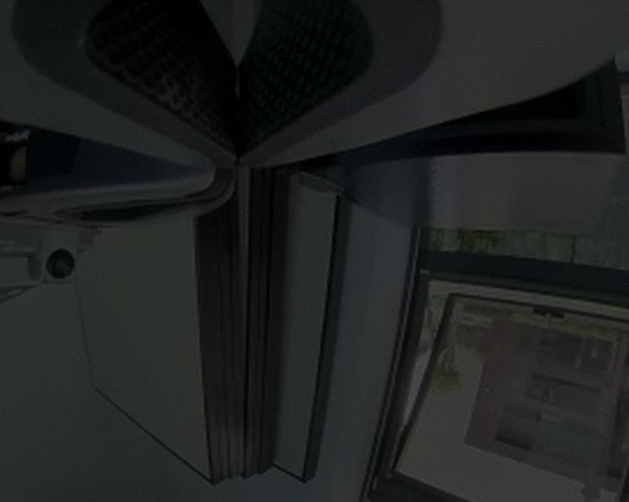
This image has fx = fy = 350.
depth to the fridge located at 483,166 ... 38.2 centimetres.
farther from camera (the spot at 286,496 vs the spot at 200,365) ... The spot at 286,496.
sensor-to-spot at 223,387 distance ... 81.8 centimetres.
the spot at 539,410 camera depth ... 103.0 centimetres.
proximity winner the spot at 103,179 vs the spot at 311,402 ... The spot at 103,179.
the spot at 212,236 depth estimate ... 77.9 centimetres.
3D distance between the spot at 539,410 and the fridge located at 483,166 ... 105.4 centimetres.
